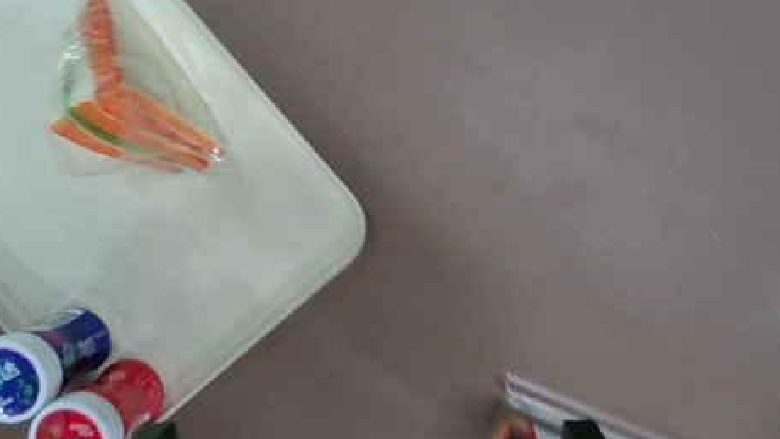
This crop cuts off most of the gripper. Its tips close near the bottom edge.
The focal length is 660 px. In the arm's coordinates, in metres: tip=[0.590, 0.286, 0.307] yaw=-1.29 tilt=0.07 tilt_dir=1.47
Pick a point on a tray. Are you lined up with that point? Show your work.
Tray: at (194, 265)
Spot straight below the gripper: (436, 233)
Error right in the picture ~ -0.177 m
Error up in the picture ~ -0.022 m
Picture right, in the arm's axes = (cos(yaw), sin(yaw)) = (cos(-1.29), sin(-1.29)) = (0.277, -0.961)
Picture up, in the arm's axes = (-sin(yaw), cos(yaw)) = (0.961, 0.277)
Move = error right * picture right + error up * picture up = -0.177 * (0.277, -0.961) + (-0.022) * (0.961, 0.277) = (-0.070, 0.164) m
Target = tip + move = (0.590, 0.286) + (-0.070, 0.164) = (0.520, 0.450) m
Distance to move = sqrt((-0.070)**2 + 0.164**2) = 0.178 m
Lined up (within 0.02 m)? 0.178 >= 0.02, so no
